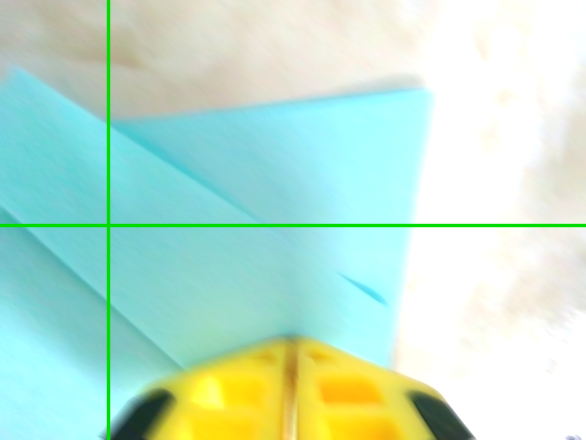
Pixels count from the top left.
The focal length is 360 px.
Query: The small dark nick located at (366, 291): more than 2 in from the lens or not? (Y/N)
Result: Y.
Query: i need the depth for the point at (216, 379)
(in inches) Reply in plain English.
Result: Around 2.8 in.
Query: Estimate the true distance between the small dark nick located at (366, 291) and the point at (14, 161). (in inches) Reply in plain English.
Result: Looks like 3.3 in.
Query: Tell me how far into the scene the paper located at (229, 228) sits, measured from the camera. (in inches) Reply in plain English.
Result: Approximately 2.8 in.
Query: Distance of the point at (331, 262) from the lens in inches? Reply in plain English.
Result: The depth is 3.5 in.
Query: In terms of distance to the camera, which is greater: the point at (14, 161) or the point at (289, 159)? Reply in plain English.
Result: I think the point at (289, 159).
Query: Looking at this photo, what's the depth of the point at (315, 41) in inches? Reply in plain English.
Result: Estimated at 2.6 in.
